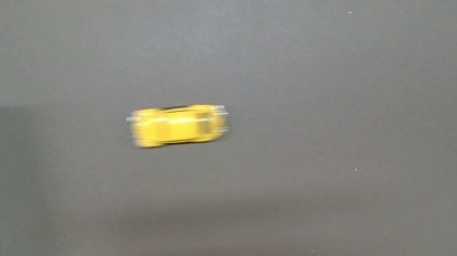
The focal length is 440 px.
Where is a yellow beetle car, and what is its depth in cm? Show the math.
Pixel: (202, 122)
Opposite edges: (131, 129), (227, 121)
Size in pixels = sqrt((227 - 131)^2 + (129 - 121)^2) = 96 px
Physical size: about 12.4 cm
Distance = focal length * physical size / size in pixels = 440 * 12.4 / 96 = 56.8 cm
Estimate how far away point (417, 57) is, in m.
0.533
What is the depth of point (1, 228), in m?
0.588
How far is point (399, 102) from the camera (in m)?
0.543
